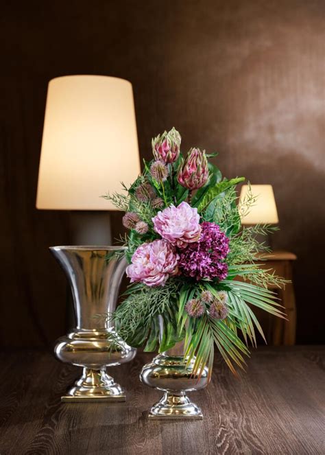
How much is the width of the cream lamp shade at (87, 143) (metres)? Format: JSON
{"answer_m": 0.44}
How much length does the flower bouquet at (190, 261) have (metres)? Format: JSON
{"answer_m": 0.55}
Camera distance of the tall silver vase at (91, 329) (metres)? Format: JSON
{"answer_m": 2.36}
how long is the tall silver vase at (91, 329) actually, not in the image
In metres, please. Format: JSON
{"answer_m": 0.37}
